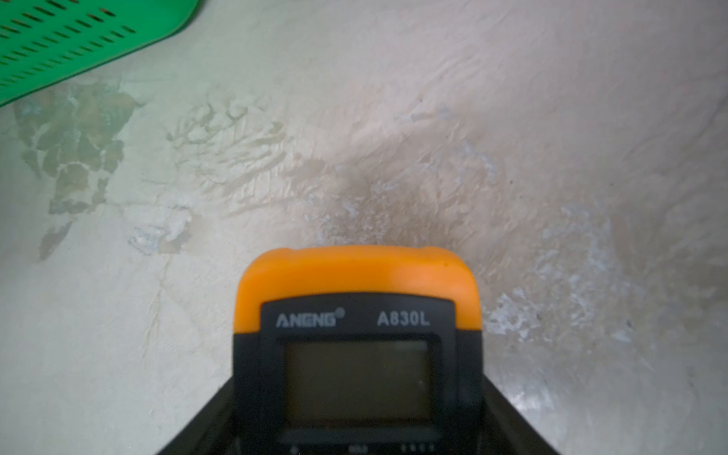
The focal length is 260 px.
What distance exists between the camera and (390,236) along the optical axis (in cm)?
12.4

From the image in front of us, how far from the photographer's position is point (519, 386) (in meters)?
0.11

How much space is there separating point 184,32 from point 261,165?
93mm

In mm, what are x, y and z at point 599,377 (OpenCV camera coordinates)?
(94, 56, 107)

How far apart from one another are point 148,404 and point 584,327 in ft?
0.74

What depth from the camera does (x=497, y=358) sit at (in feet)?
0.37

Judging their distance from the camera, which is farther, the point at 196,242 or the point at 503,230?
the point at 196,242

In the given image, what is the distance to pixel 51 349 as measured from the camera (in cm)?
16.3

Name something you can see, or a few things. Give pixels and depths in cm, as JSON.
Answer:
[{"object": "orange multimeter", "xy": [359, 275], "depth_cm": 6.6}]

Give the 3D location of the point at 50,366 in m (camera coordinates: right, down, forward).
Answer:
(-0.203, 0.084, 0.163)

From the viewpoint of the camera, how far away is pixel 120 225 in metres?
0.15

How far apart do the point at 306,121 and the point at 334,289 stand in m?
0.10

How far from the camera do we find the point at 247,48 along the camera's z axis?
5.55 inches

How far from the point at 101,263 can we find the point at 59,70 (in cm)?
11.2

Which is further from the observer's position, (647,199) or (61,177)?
(61,177)

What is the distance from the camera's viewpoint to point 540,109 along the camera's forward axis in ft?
0.37

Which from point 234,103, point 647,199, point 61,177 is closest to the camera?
point 647,199

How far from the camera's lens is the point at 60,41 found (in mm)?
129
